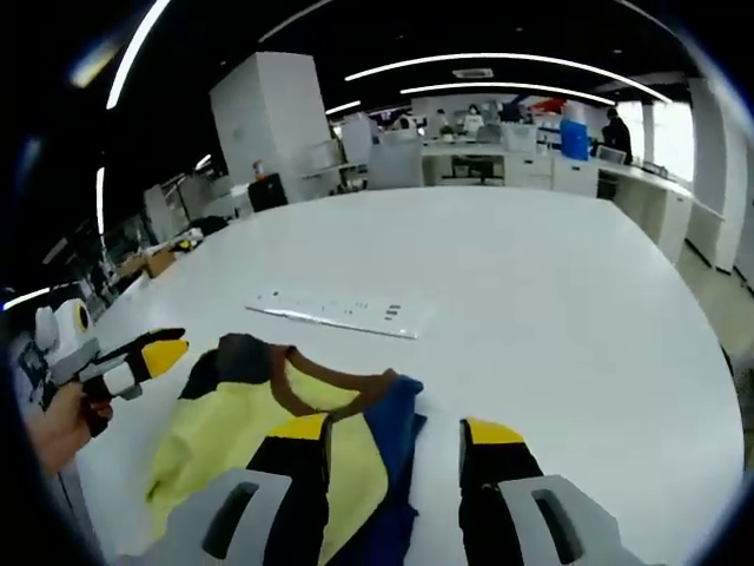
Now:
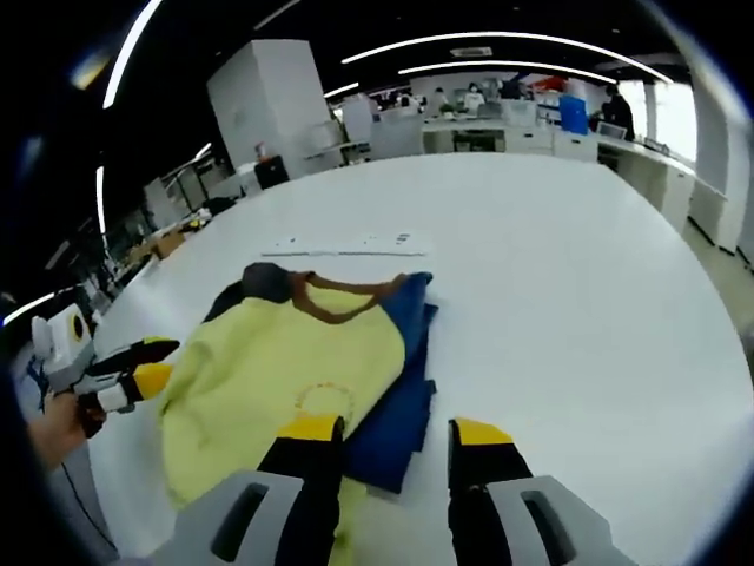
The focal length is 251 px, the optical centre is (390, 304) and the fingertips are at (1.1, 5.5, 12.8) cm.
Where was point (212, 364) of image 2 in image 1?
[191, 462]
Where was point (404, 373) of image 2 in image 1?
[386, 498]
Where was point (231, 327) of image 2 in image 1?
[207, 420]
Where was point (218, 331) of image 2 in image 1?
[194, 424]
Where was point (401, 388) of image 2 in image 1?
[382, 514]
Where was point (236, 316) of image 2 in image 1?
[211, 406]
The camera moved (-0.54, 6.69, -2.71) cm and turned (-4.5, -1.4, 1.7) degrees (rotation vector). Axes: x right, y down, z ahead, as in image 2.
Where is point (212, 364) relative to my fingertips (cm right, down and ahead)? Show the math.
Same point in image 1: (191, 462)
Lens distortion: too large to triangulate
Depth by eye ≈ 16.5 cm
Right of the camera ≈ -14.7 cm
Down from the camera ≈ 5.0 cm
From the fingertips = (right, down, depth) − fingertips = (-14.7, 5.0, 16.5) − (1.1, 5.5, 12.8) = (-15.8, -0.5, 3.7) cm
Is that point where the fingertips would close? no
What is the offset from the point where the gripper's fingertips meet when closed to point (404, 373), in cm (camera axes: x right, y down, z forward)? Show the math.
Same point in image 1: (386, 498)
Lens distortion: too large to triangulate
Depth by eye ≈ 15.7 cm
Right of the camera ≈ 0.9 cm
Down from the camera ≈ 4.5 cm
From the fingertips = (right, down, depth) − fingertips = (0.9, 4.5, 15.7) − (1.1, 5.5, 12.8) = (-0.2, -1.0, 2.9) cm
Is that point where the fingertips would close? no
